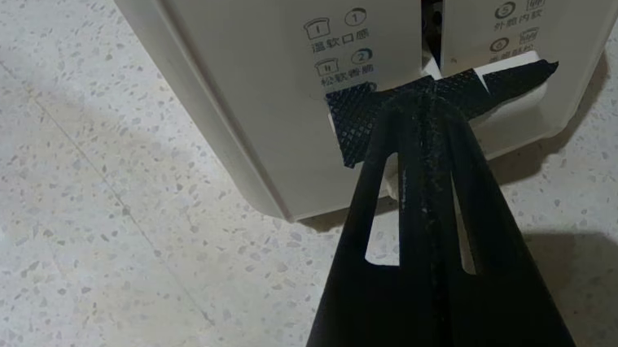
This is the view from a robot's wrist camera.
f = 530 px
Check which of point (162, 15) and point (604, 206) is farther from the camera.
point (604, 206)
how far between point (201, 75) and point (181, 321)
12.5 centimetres
How far does point (76, 223) lie from the point of view of this shot?
23.4 centimetres
Range to point (174, 249)?
22.0 centimetres
Could you estimate how far point (201, 75) is from the camera?
11.4 centimetres
What's the distance from my viewpoint to point (181, 321)?
21.0 centimetres
What's the distance from my viewpoint to point (224, 176)?
22.8 centimetres
How much distance lies between point (162, 15) and point (174, 249), point to point?
13.7 centimetres
